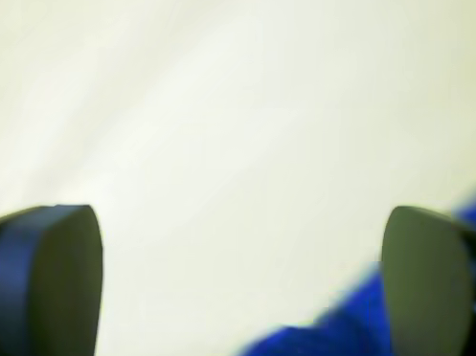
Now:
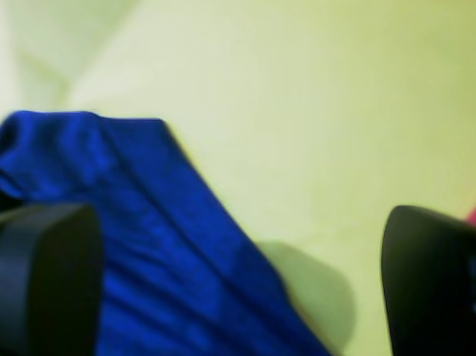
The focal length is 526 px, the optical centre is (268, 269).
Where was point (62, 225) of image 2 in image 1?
on the gripper
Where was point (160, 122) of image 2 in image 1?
out of view
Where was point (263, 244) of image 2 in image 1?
out of view
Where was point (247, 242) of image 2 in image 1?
out of view
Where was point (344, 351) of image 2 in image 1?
out of view
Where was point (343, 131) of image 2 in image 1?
out of view
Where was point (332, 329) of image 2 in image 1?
out of view
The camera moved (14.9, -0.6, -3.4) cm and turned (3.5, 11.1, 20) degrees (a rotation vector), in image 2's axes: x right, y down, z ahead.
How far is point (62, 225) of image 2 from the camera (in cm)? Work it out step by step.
In image 1: it moves with the camera, so can't triangulate
Estimated depth ≈ 8.4 cm
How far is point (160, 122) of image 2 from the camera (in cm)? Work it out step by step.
In image 1: out of view, so can't triangulate
Estimated depth ≈ 17.8 cm
